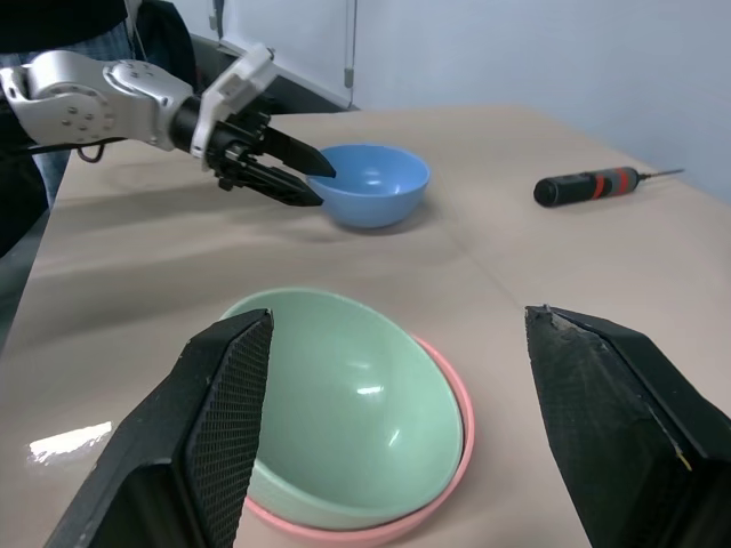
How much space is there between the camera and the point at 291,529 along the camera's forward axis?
0.195 meters

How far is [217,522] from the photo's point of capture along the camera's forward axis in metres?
0.067

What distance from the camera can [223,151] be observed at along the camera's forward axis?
38.0 centimetres

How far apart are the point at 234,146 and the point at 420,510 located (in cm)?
30.9

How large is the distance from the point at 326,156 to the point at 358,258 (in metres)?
0.126

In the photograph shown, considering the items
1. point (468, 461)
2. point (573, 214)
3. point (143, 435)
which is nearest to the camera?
point (143, 435)

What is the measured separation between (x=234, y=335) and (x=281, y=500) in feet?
0.408

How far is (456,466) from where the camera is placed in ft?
0.706

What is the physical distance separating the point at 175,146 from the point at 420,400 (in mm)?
306

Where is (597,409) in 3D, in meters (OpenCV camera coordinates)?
(0.038, 0.022, 0.071)

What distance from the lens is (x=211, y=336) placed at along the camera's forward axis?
8.1cm

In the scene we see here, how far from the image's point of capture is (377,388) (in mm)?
278

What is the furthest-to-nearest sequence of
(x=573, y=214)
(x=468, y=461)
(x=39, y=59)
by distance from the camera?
(x=573, y=214) > (x=39, y=59) > (x=468, y=461)

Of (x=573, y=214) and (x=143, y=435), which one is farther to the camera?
(x=573, y=214)

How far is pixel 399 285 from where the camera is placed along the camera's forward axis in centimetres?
39.9

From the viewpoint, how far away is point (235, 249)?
16.72 inches

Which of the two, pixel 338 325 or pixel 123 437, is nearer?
pixel 123 437

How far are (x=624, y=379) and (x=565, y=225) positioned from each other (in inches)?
19.73

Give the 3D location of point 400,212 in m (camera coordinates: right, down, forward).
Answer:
(0.040, -0.060, 0.446)

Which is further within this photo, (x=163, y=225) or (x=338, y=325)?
(x=163, y=225)

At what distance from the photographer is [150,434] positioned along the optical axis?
0.061m

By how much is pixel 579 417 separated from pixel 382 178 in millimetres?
460

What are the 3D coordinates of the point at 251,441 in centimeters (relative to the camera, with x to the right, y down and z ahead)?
(-2.0, 3.2, 8.5)
